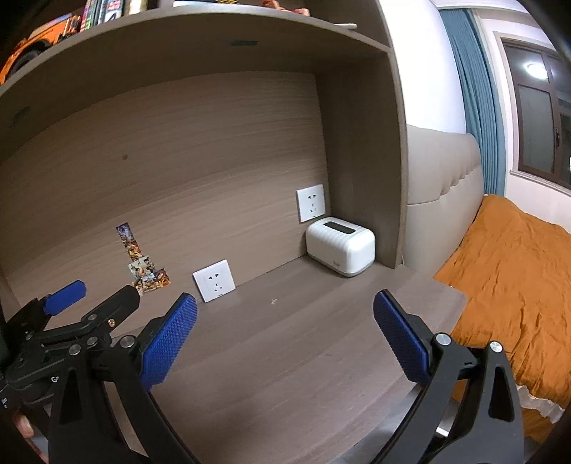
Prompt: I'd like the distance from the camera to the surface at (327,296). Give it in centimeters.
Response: 45.4 cm

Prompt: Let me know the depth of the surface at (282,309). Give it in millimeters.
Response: 436 mm

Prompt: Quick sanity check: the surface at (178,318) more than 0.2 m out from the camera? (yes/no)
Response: no

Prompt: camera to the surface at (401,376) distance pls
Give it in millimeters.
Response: 247 mm

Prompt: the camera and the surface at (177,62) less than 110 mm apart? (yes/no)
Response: no

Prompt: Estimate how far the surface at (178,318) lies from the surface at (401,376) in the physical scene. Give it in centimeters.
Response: 33.1 cm

